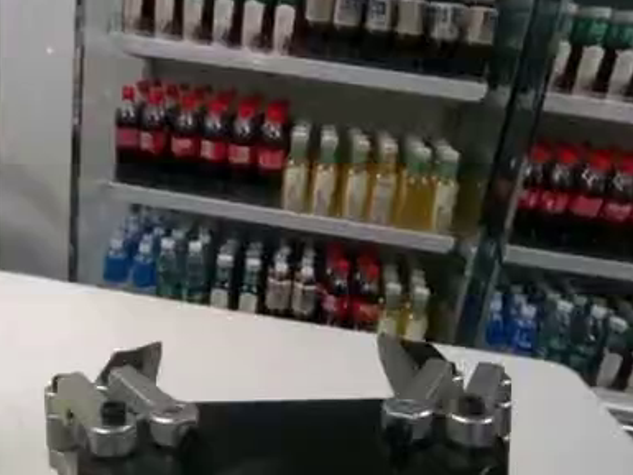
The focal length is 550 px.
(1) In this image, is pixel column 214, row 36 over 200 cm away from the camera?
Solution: no
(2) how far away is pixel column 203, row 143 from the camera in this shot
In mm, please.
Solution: The camera is 1306 mm from pixel column 203, row 143.
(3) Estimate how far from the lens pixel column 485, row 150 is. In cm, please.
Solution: Roughly 124.9 cm from the viewpoint.
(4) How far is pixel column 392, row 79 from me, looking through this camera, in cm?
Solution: The depth is 125.1 cm.
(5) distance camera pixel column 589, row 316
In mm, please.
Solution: I'd estimate 1422 mm.
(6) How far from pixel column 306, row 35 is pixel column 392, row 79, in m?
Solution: Straight line: 0.230 m.
